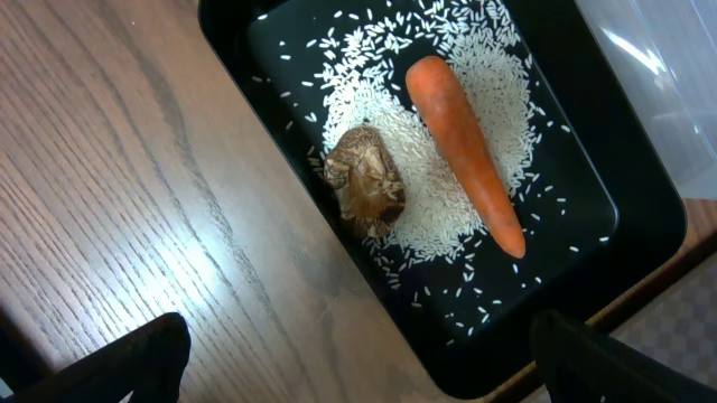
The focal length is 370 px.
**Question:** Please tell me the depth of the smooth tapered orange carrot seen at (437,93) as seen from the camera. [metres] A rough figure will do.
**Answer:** About 0.21 m from the camera.

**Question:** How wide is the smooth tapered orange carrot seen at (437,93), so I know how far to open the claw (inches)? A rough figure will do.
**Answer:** Roughly 1 in.

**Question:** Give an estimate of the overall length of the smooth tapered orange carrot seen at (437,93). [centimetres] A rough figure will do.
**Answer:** Somewhere around 13 cm.

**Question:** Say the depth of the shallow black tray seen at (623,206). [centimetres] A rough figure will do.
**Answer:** The depth is 25 cm.

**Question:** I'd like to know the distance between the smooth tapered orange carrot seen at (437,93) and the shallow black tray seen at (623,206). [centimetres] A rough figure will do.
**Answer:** I get 16 cm.

